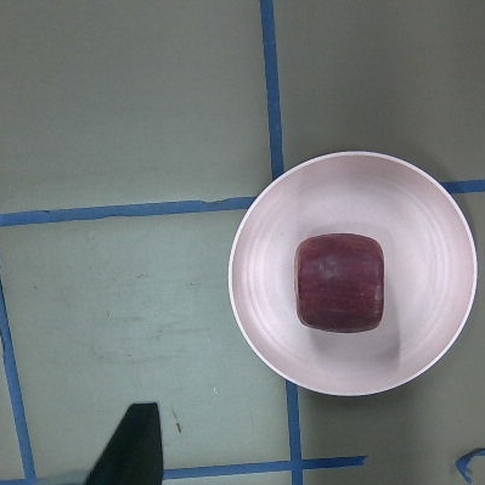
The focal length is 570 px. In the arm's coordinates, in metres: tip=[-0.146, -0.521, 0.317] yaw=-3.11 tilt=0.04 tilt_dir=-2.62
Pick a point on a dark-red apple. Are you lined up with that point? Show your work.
Dark-red apple: at (340, 282)
Where the gripper would land: (300, 269)
Offset right in the picture ≈ 0.028 m
Offset up in the picture ≈ -0.009 m
Picture right, in the arm's axes = (cos(yaw), sin(yaw)) = (cos(-3.11), sin(-3.11)) = (-1.000, -0.032)
Picture up, in the arm's axes = (-sin(yaw), cos(yaw)) = (0.032, -1.000)
Move = offset right · picture right + offset up · picture up = 0.028 · (-1.000, -0.032) + (-0.009) · (0.032, -1.000) = (-0.028, 0.008) m
New position = tip + move = (-0.146, -0.521) + (-0.028, 0.008) = (-0.174, -0.513) m
Distance to move = √((-0.028)² + 0.008²) = 0.029 m
Lined up (within 0.02 m)? 0.029 ≥ 0.02, so no
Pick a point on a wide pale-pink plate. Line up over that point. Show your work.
Wide pale-pink plate: at (432, 282)
Where the gripper would land: (300, 269)
Offset right in the picture ≈ 0.110 m
Offset up in the picture ≈ -0.024 m
Picture right, in the arm's axes = (cos(yaw), sin(yaw)) = (cos(-3.11), sin(-3.11)) = (-1.000, -0.032)
Picture up, in the arm's axes = (-sin(yaw), cos(yaw)) = (0.032, -1.000)
Move = offset right · picture right + offset up · picture up = 0.110 · (-1.000, -0.032) + (-0.024) · (0.032, -1.000) = (-0.111, 0.020) m
New position = tip + move = (-0.146, -0.521) + (-0.111, 0.020) = (-0.257, -0.501) m
Distance to move = √((-0.111)² + 0.020²) = 0.113 m
Lined up before moving (within 0.02 m)? 0.113 ≥ 0.02, so no
